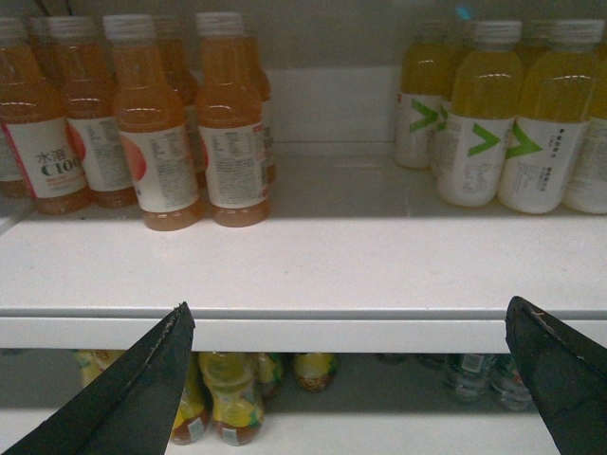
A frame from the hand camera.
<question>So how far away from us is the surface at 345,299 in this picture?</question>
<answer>The surface at 345,299 sits about 0.306 m away.</answer>
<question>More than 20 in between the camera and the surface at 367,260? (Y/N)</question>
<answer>N</answer>
